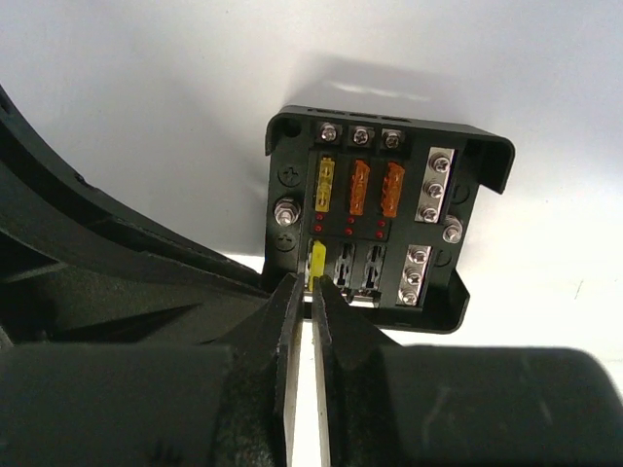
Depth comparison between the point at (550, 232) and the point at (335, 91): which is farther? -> the point at (550, 232)
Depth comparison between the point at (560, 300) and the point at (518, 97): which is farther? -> the point at (560, 300)
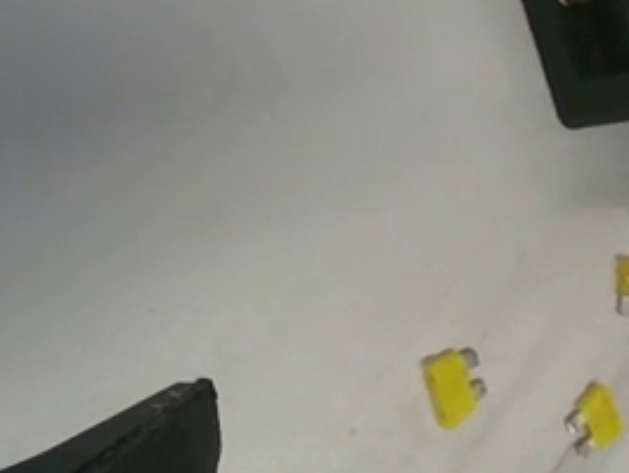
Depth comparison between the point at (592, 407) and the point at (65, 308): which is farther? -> the point at (592, 407)
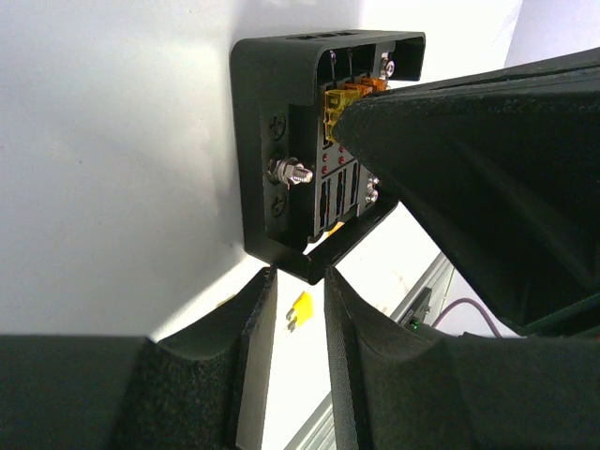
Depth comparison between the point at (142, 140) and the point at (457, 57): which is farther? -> the point at (457, 57)
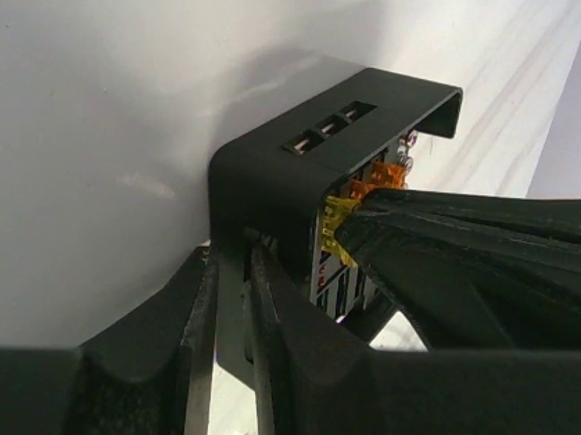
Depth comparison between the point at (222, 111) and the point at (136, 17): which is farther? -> the point at (222, 111)
